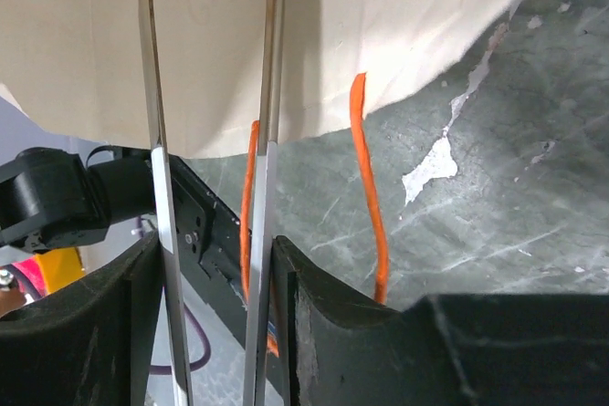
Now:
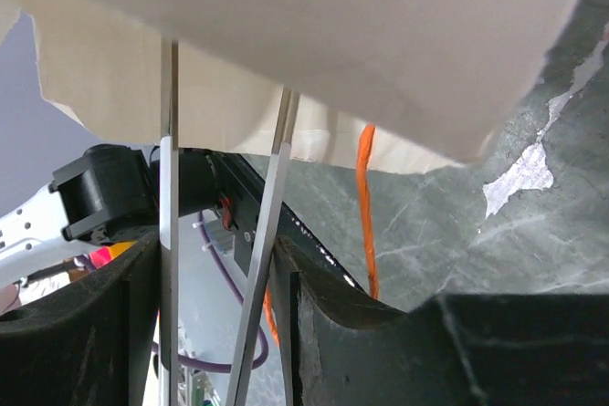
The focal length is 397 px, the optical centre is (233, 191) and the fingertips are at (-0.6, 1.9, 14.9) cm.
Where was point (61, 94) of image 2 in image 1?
out of view
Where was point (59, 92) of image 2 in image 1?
out of view
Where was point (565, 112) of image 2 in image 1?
[463, 110]
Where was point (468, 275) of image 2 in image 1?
[392, 258]
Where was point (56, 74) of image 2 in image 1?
out of view
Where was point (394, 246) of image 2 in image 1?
[328, 238]
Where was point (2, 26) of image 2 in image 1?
out of view
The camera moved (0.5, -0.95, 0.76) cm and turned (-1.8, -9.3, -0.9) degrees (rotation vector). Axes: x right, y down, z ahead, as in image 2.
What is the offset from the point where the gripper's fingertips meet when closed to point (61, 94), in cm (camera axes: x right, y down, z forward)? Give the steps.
Match in image 1: out of view, so can't triangulate
Depth by eye ≈ 15.3 cm
Right of the camera = (x - centre x) × depth / focal length = (61 - 233) × 15.3 / 397 = -6.6 cm
Down from the camera = (y - centre y) × depth / focal length = (94 - 191) × 15.3 / 397 = -3.7 cm
From the fingertips = (right, down, depth) - fingertips = (-6.6, -3.7, 15.3) - (-0.6, 1.9, 14.9) = (-6.0, -5.6, 0.4) cm
Is that point where the fingertips would close? no
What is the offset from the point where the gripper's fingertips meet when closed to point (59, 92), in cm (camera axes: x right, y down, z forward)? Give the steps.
Match in image 1: out of view, so can't triangulate
Depth by eye ≈ 15.2 cm
Right of the camera = (x - centre x) × depth / focal length = (59 - 233) × 15.2 / 397 = -6.7 cm
Down from the camera = (y - centre y) × depth / focal length = (92 - 191) × 15.2 / 397 = -3.8 cm
From the fingertips = (right, down, depth) - fingertips = (-6.7, -3.8, 15.2) - (-0.6, 1.9, 14.9) = (-6.1, -5.7, 0.3) cm
Is that point where the fingertips would close? no
